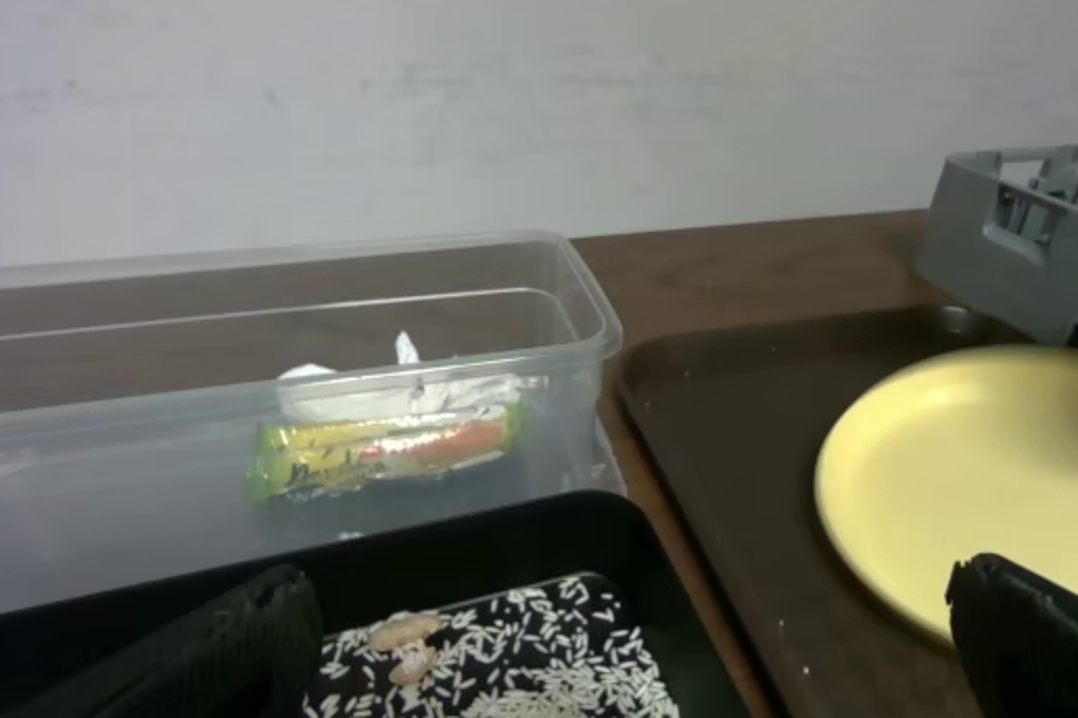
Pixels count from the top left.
- What's the range from the camera to the crinkly green-and-orange wrapper? A rough figure will do. Write numbers in words.
- ten inches
- How long is the crinkly green-and-orange wrapper please? A rough figure will do. Write numbers in words.
- four inches
